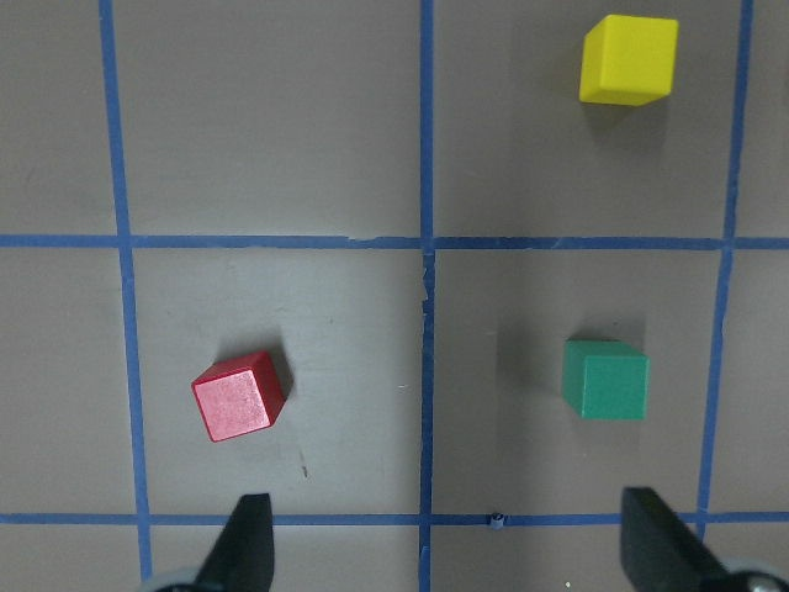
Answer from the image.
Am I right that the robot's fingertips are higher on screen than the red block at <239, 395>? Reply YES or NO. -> NO.
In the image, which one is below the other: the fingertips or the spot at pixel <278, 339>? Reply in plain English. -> In the image, the fingertips are below the spot at pixel <278, 339>.
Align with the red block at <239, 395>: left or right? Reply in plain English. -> From what I can see, left.
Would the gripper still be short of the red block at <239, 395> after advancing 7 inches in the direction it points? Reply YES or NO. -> YES.
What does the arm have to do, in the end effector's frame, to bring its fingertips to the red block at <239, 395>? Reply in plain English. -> Go 5.1 inches left, 1.7 inches down and 9.9 inches forward.
